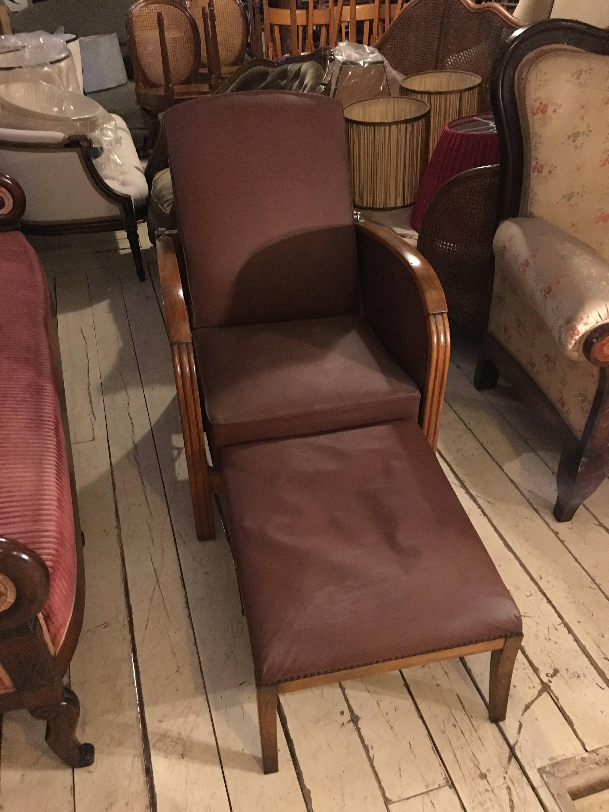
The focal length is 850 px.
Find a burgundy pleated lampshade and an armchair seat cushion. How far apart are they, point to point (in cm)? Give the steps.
Burgundy pleated lampshade: pixel (456, 157), depth ≈ 247.0 cm
Armchair seat cushion: pixel (298, 380), depth ≈ 211.8 cm
Difference across the image ≈ 80.0 cm
Depth difference = 247.0 - 211.8 = 35.2 cm
Total distance = sqrt(difference across the image^2 + depth difference^2) = sqrt(80.0^2 + 35.2^2) = 87.4 cm
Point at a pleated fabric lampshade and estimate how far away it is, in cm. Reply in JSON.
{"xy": [386, 150], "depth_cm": 239.8}
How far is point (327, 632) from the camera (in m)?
1.721
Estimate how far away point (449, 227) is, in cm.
255.2
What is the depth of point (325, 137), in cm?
225.9
